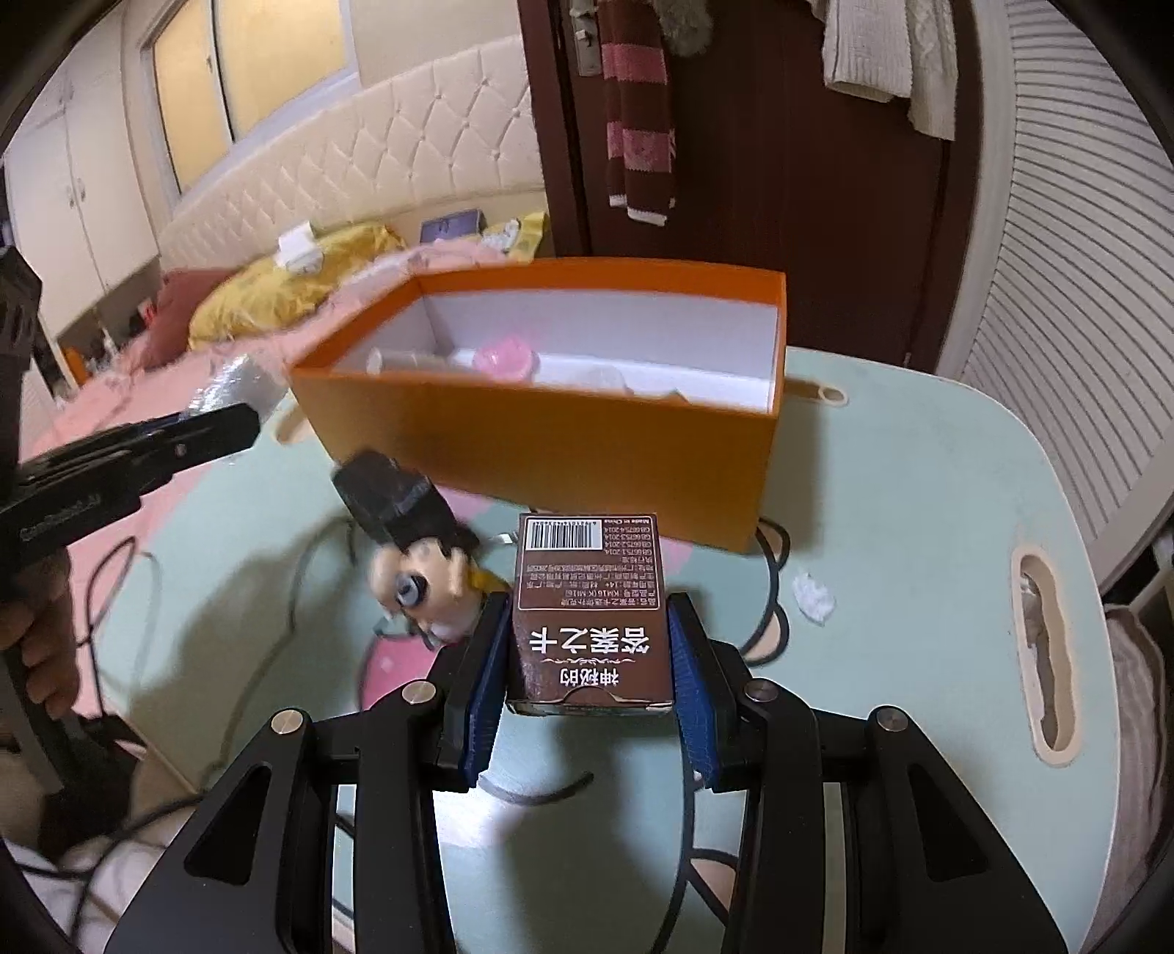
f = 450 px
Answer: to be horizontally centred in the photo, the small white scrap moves left.
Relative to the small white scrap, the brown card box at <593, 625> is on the left in the image.
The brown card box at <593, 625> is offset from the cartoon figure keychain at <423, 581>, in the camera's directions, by 2.2 inches right, 0.1 inches down and 1.4 inches back.
